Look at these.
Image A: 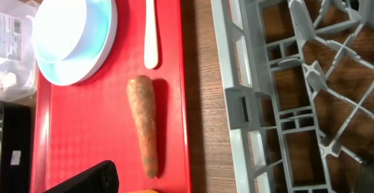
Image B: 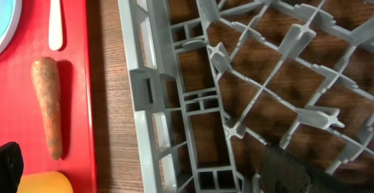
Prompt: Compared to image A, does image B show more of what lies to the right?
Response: Yes.

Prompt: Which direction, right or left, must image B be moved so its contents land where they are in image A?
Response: Right.

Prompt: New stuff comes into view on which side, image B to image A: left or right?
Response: Left.

